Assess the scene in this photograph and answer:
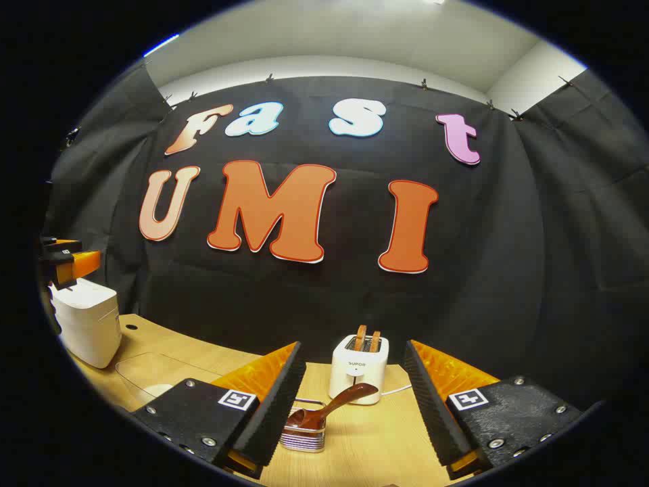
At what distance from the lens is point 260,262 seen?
58.1cm

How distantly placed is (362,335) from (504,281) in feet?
1.62

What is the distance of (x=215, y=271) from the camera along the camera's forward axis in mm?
583

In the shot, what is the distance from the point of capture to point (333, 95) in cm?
69.0

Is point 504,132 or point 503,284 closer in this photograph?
point 503,284

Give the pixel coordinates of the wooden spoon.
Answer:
(332, 406)

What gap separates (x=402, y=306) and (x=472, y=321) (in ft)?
0.77

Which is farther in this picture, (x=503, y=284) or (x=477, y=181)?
(x=477, y=181)

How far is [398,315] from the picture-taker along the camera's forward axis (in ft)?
1.86

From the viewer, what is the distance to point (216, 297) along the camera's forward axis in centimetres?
58.0

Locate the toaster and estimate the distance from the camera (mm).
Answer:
(359, 368), 351 mm

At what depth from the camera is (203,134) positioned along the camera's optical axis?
64.4cm

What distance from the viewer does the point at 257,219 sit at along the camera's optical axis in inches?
23.13

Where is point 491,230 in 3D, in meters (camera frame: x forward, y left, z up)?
(0.551, -0.535, 0.051)

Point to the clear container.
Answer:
[153,372]

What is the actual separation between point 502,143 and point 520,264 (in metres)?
0.61

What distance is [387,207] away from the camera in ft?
1.95

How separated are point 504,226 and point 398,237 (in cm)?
39.1

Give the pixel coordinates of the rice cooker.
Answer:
(88, 321)

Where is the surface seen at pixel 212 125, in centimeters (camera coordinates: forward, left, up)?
(65.4, 46.1, 52.1)

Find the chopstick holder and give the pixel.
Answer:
(303, 436)
